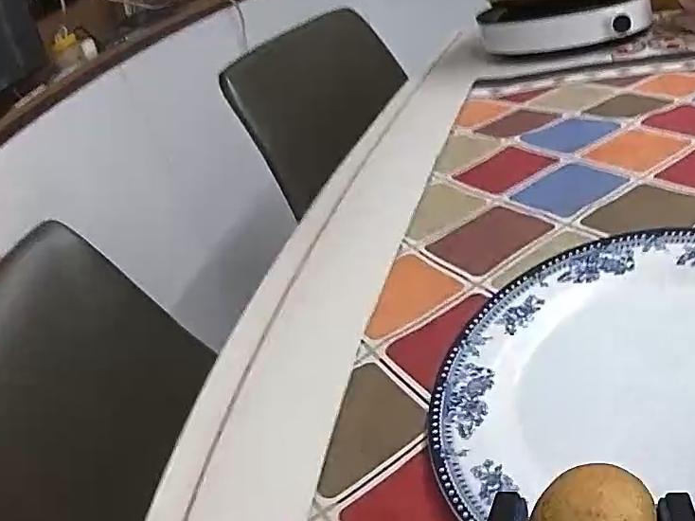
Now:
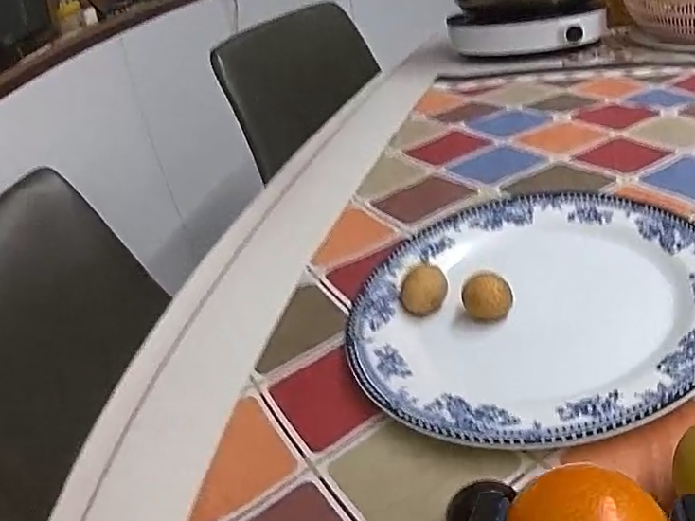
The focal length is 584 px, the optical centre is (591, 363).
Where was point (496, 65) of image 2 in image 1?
[538, 64]
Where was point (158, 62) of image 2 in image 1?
[165, 89]
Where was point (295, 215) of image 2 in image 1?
[337, 266]
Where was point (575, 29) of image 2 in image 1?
[621, 19]
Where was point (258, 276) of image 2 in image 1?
[304, 351]
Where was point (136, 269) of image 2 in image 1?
[165, 321]
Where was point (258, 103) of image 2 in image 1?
[278, 129]
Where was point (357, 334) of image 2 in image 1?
[445, 447]
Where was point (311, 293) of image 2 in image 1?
[373, 375]
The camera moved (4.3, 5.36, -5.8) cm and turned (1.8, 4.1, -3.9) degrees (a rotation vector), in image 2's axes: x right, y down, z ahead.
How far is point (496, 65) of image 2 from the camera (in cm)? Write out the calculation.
Match in image 1: (538, 64)
Lens distortion: too large to triangulate
Depth by eye ≈ 74.0 cm
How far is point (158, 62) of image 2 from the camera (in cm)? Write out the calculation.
Match in image 1: (165, 89)
Lens distortion: too large to triangulate
Depth by eye ≈ 76.7 cm
